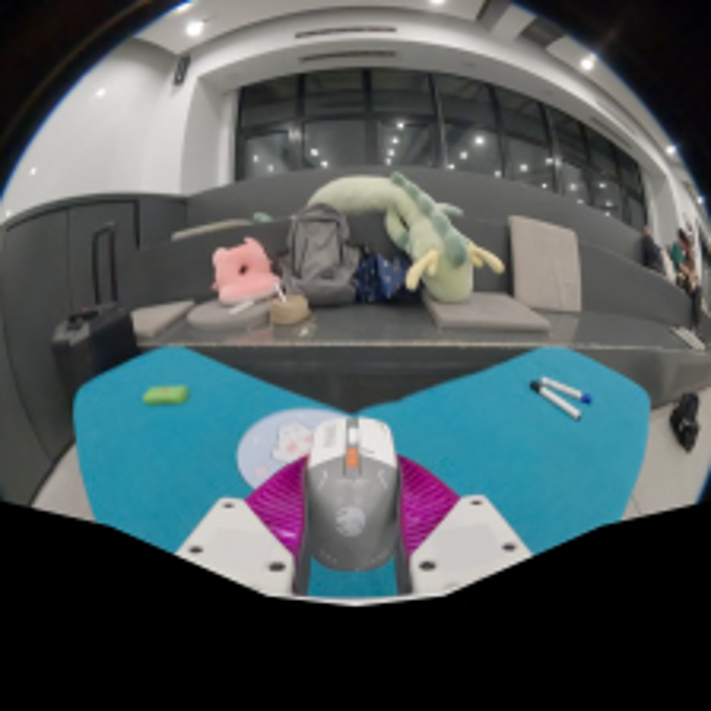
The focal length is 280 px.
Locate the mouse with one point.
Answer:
(350, 499)

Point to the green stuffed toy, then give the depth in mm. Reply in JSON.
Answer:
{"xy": [430, 230], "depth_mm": 945}

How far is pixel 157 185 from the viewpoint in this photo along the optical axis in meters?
1.457

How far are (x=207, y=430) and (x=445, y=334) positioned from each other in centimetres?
69.5

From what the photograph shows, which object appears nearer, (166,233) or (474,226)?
(474,226)

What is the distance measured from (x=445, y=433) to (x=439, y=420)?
0.034 meters

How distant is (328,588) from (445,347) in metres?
0.678

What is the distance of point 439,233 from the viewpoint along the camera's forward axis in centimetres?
92.0

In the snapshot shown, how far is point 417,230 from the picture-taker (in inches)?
38.73

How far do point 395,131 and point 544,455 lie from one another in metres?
2.973

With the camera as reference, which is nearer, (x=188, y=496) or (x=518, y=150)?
(x=188, y=496)

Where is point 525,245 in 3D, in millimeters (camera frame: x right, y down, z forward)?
(823, -528, 1090)

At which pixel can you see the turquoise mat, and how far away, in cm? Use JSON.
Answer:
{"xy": [477, 430], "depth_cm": 40.5}

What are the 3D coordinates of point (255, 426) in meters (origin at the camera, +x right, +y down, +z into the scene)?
(-0.165, 0.119, 0.426)

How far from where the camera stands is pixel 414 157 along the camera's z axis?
219.9cm

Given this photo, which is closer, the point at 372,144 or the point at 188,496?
the point at 188,496

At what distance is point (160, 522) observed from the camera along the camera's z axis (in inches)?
8.98

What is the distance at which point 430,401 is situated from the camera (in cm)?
49.2

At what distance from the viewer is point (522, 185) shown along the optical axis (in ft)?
4.681

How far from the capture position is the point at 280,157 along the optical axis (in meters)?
2.165
